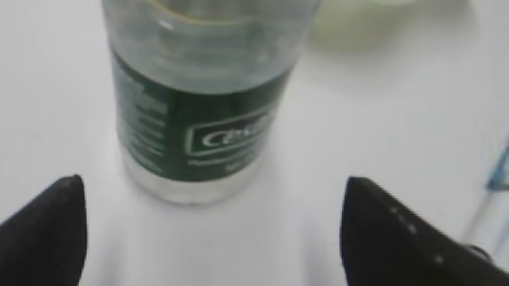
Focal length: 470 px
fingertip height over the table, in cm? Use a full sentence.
The tool tip's height over the table is 5.4 cm.
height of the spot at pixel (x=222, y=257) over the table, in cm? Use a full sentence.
Relative to the table, the height of the spot at pixel (x=222, y=257) is 0.0 cm.
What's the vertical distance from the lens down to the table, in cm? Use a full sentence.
The lens's height over the table is 17.0 cm.
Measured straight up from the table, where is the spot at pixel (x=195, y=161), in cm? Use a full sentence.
Relative to the table, the height of the spot at pixel (x=195, y=161) is 3.7 cm.
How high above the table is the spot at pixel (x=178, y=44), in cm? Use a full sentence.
Measured up from the table, the spot at pixel (x=178, y=44) is at 8.8 cm.
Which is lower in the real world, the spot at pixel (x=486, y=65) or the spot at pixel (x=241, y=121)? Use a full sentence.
Of the spot at pixel (x=486, y=65) and the spot at pixel (x=241, y=121), the spot at pixel (x=486, y=65) is lower.
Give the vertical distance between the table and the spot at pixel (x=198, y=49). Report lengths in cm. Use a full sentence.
Relative to the table, the height of the spot at pixel (x=198, y=49) is 8.8 cm.
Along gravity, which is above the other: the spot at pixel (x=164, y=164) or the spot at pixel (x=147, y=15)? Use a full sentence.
Of the spot at pixel (x=164, y=164) and the spot at pixel (x=147, y=15), the spot at pixel (x=147, y=15) is higher.
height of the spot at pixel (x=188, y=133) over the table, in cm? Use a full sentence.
Measured up from the table, the spot at pixel (x=188, y=133) is at 5.4 cm.
